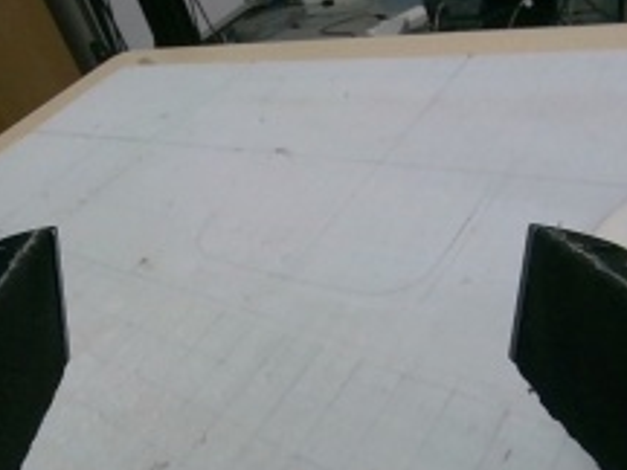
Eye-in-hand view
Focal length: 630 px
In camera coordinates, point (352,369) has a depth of 26cm.
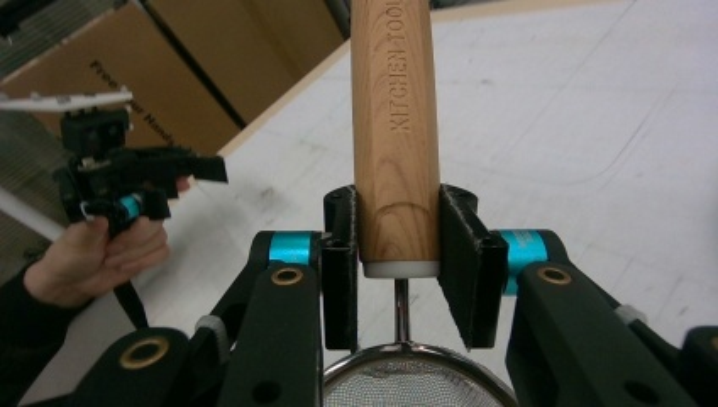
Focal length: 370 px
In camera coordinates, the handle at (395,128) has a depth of 8cm.
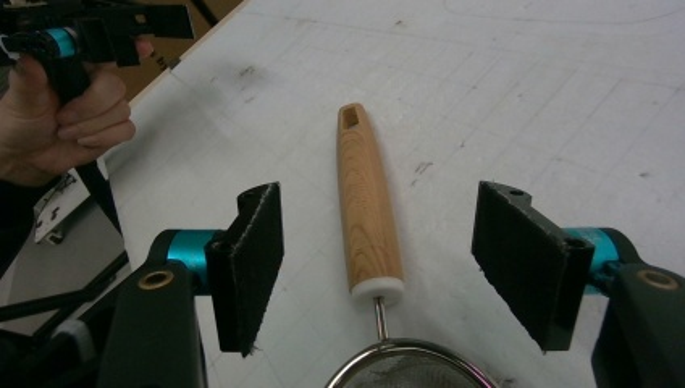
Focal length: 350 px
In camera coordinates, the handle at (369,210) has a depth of 15cm.
